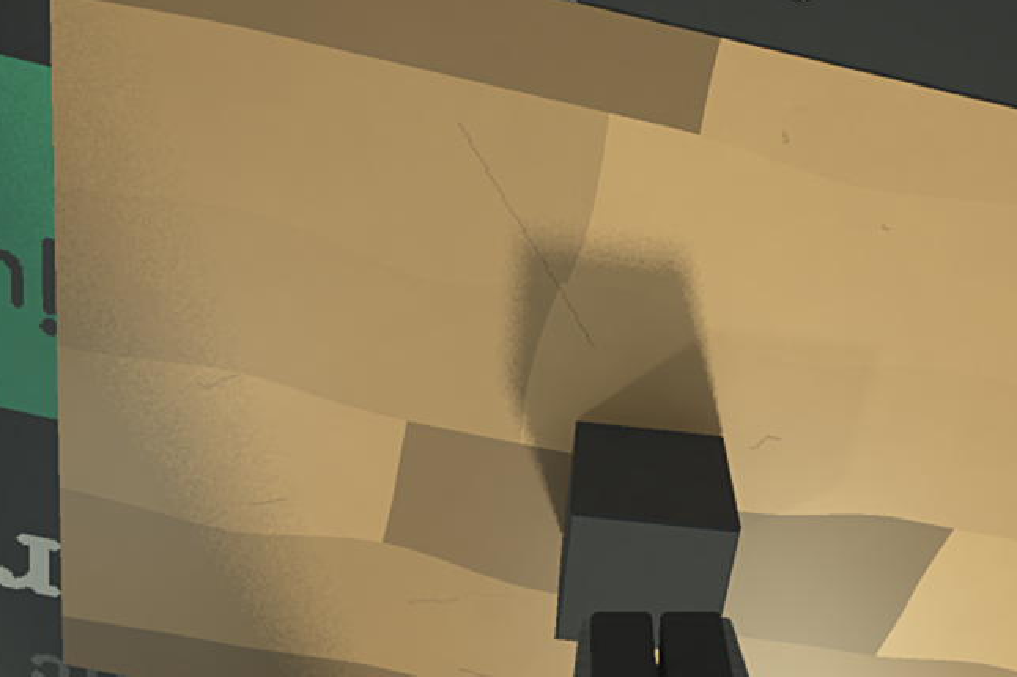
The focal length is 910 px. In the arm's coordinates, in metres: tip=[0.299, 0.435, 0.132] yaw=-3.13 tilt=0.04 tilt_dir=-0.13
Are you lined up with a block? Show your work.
Block: pixel (646, 525)
Spot straight below the gripper: (636, 301)
Error right in the picture ≈ 0.002 m
Error up in the picture ≈ -0.036 m
Picture right, in the arm's axes = (cos(yaw), sin(yaw)) = (cos(-3.13), sin(-3.13)) = (-1.000, -0.012)
Picture up, in the arm's axes = (-sin(yaw), cos(yaw)) = (0.012, -1.000)
Move = error right × picture right + error up × picture up = 0.002 × (-1.000, -0.012) + (-0.036) × (0.012, -1.000) = (-0.002, 0.036) m
Goal = tip + move = (0.299, 0.435) + (-0.002, 0.036) = (0.297, 0.471) m
Length of the move = √((-0.002)² + 0.036²) = 0.036 m
Lined up (within 0.02 m)? 0.036 ≥ 0.02, so no
